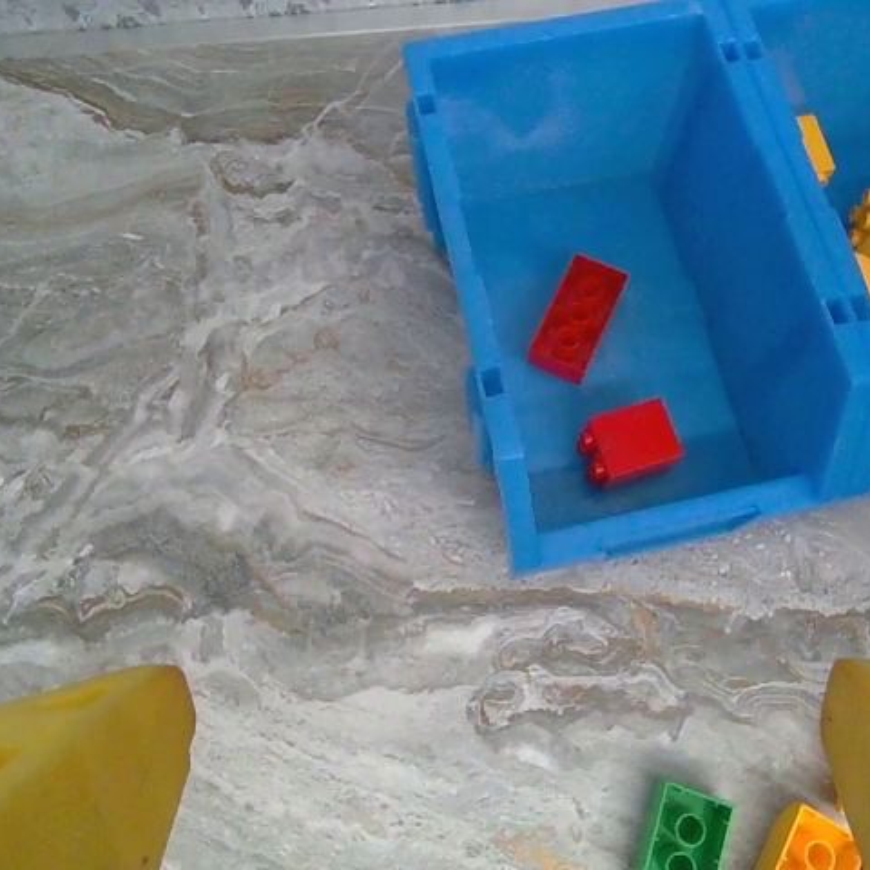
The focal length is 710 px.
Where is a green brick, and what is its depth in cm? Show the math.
Position in the image: (689, 823)
Edge pixels: (645, 822), (726, 843)
Apparent size = √((726 - 645)² + (843 - 822)²) = 84 px
Physical size ≈ 3.5 cm
Depth = focal length · physical size / apparent size = 710 · 3.5 / 84 = 29.6 cm
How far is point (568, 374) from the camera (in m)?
0.38
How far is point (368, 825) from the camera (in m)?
0.33
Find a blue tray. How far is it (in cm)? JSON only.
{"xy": [624, 136], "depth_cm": 39.5}
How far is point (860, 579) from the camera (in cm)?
36.2
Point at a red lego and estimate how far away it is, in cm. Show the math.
Position in the image: (591, 285)
Edge pixels: (552, 372), (602, 262)
Apparent size = √((602 - 552)² + (372 - 262)²) = 121 px
Physical size ≈ 6.7 cm
Depth = focal length · physical size / apparent size = 710 · 6.7 / 121 = 39.3 cm
